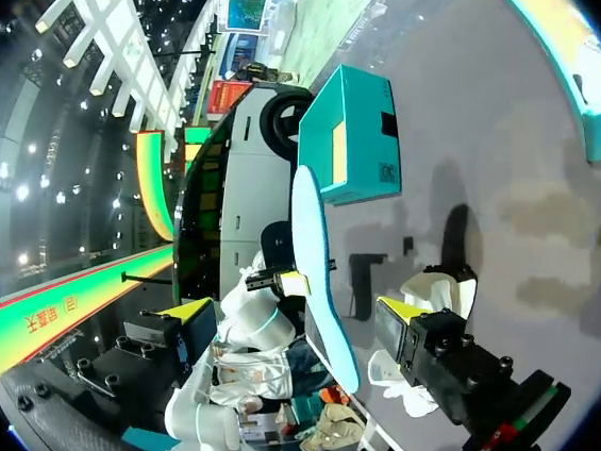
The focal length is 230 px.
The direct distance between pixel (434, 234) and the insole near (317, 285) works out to 0.28 m.
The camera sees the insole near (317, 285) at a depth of 0.21 m.
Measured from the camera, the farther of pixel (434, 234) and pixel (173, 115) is pixel (173, 115).
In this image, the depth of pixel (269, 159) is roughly 2.68 m.
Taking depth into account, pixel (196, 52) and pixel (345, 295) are 8.88 m apart.
